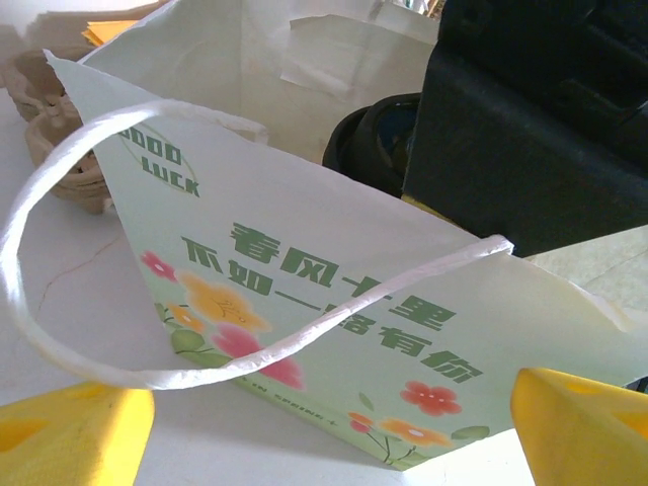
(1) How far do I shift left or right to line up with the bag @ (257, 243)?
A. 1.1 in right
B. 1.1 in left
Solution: B. 1.1 in left
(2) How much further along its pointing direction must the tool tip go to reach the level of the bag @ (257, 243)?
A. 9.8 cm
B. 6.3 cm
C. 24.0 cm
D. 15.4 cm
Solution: B. 6.3 cm
